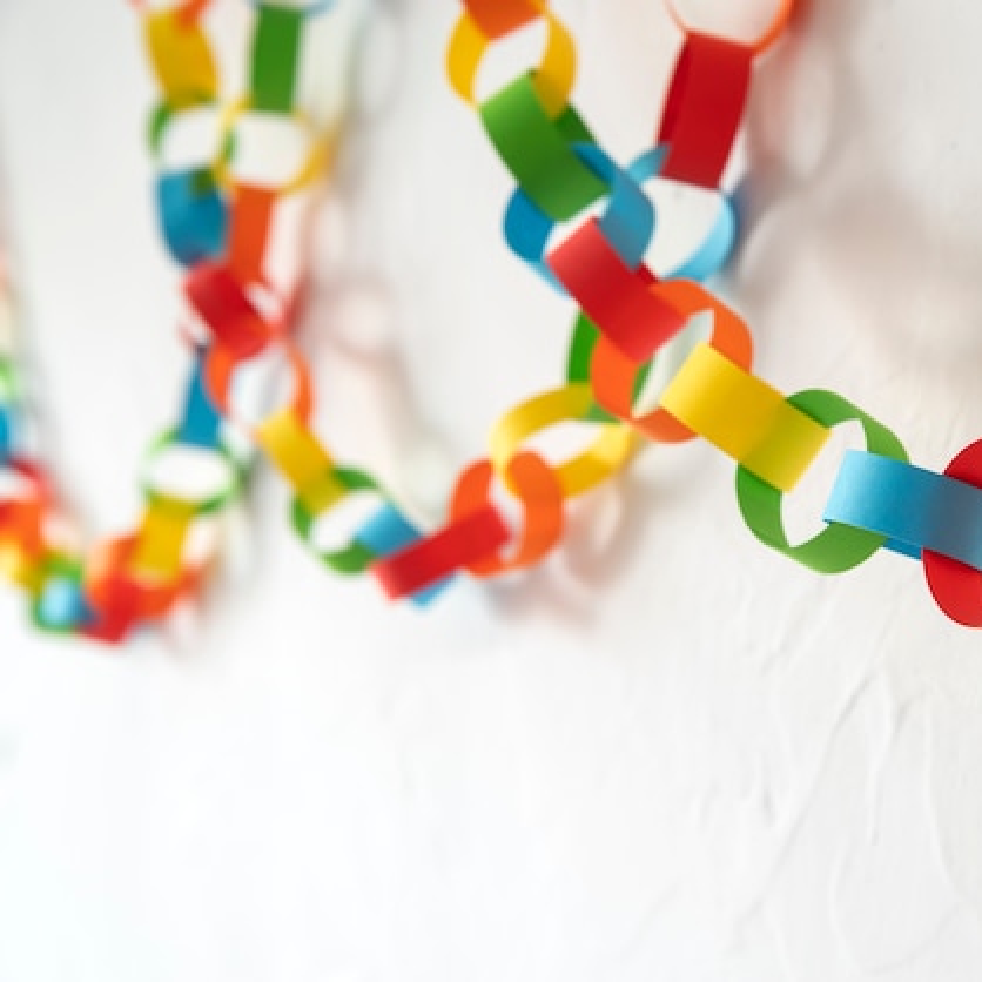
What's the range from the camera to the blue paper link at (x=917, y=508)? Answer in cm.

It's 69.4 cm away.

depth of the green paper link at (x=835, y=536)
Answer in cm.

That's 73.9 cm.

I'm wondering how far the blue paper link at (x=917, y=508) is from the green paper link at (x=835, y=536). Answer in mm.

approx 52 mm

